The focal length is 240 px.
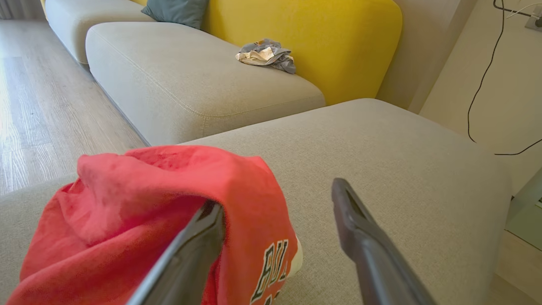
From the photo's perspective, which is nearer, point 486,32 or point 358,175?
point 358,175

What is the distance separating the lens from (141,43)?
94.1cm

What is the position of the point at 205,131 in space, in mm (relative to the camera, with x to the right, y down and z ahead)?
(-165, -52, 630)

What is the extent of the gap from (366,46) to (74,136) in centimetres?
116.9

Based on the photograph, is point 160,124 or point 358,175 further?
point 160,124

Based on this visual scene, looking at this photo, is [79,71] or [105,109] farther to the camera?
[79,71]

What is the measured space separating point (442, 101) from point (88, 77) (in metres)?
1.88

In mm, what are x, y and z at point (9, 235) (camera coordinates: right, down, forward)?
(-296, 94, 277)

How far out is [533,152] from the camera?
36.09 inches

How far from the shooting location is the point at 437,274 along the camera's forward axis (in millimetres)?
304

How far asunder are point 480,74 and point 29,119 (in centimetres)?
190.5

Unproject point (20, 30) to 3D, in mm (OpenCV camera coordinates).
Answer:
(-2049, -992, 1958)

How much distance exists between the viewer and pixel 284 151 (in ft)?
1.56

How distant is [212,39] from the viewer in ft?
3.56

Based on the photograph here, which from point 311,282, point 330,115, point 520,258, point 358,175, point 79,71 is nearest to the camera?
point 311,282

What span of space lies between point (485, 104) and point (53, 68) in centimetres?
227.1

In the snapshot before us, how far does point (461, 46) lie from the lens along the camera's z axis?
993 millimetres

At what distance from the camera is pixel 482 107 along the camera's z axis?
1.00 meters

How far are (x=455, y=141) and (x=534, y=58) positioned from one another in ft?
2.08

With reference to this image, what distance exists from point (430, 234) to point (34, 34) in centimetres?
283.0

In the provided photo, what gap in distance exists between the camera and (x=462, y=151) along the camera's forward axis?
1.979 feet

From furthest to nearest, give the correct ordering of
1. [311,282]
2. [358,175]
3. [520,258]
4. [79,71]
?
[79,71] > [520,258] > [358,175] > [311,282]

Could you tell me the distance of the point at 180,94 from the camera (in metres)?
0.66
